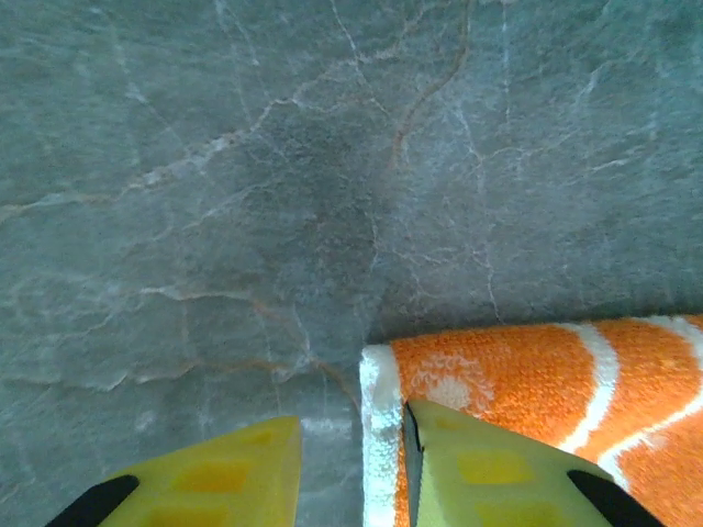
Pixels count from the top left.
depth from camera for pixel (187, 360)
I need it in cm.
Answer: It's roughly 10.1 centimeters from the lens.
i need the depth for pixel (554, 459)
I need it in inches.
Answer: Roughly 2.6 inches from the viewpoint.
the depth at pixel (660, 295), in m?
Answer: I'd estimate 0.110 meters.
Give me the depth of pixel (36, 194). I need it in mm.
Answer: 90 millimeters.
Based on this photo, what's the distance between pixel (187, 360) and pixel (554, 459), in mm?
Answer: About 78 millimeters, straight-line.
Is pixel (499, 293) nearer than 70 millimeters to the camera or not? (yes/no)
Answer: no
